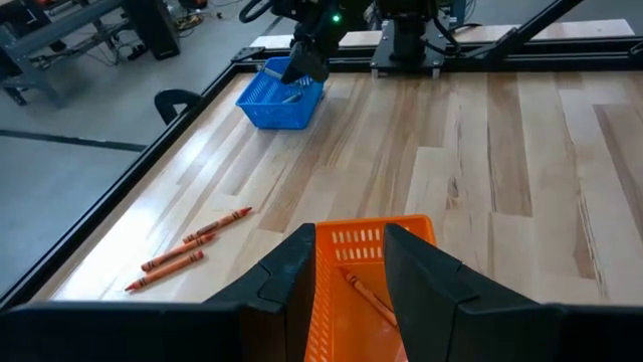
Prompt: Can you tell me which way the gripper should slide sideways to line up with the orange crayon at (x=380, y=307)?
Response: right

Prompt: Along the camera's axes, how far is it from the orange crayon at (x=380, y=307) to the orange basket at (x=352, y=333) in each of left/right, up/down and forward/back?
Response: left 27mm, down 21mm, back 8mm

